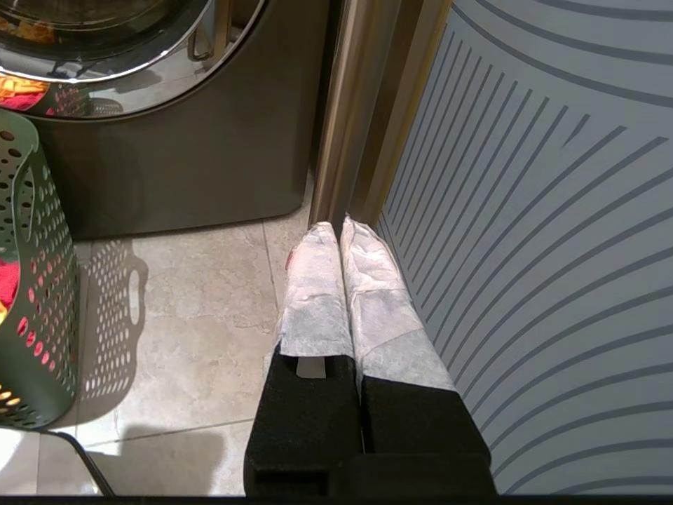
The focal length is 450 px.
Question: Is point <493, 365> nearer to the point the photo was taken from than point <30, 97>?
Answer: yes

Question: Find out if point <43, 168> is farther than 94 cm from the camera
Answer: no

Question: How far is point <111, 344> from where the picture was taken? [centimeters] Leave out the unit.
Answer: 74.3

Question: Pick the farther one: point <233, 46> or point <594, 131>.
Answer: point <233, 46>

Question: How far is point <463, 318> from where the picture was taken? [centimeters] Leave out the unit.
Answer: 29.2

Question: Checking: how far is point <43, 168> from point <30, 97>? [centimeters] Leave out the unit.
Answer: 10.2

